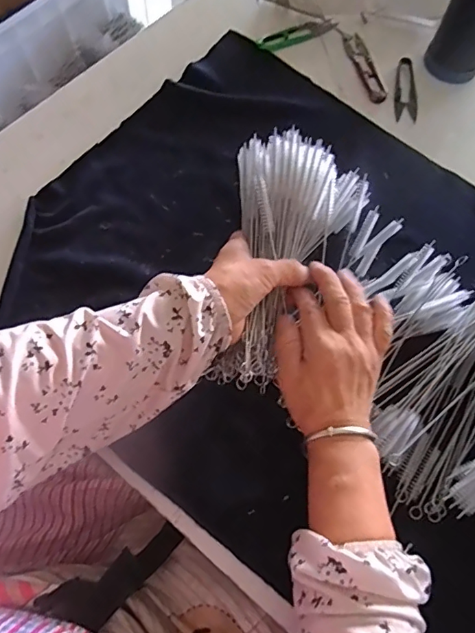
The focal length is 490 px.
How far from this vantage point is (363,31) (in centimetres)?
63.8

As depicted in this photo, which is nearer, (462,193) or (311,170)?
(311,170)

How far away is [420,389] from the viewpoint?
44.7 cm

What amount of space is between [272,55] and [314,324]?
0.406 m

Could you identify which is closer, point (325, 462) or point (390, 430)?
point (325, 462)

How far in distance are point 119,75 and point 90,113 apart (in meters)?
0.064

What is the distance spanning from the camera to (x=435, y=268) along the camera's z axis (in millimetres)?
467

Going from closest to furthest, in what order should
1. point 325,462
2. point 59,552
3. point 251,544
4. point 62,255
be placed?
point 325,462, point 251,544, point 59,552, point 62,255

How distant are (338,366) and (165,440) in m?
0.183

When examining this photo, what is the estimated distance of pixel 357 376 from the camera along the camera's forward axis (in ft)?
1.272

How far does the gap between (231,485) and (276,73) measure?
48.4 cm

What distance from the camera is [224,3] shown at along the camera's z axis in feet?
2.101

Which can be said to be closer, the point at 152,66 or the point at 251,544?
the point at 251,544

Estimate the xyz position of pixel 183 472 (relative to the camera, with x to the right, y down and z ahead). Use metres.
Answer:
(-0.049, 0.142, 0.449)

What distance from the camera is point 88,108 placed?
568 millimetres

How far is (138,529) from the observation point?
481 mm

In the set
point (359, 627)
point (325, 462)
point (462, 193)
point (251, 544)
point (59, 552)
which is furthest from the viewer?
point (462, 193)

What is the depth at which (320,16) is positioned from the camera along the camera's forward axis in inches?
24.63

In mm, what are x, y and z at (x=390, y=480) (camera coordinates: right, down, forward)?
(132, 141, 425)

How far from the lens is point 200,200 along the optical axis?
1.740 ft

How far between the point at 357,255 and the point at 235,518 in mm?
259

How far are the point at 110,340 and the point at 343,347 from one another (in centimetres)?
17.5

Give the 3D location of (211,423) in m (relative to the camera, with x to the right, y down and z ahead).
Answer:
(-0.025, 0.100, 0.463)
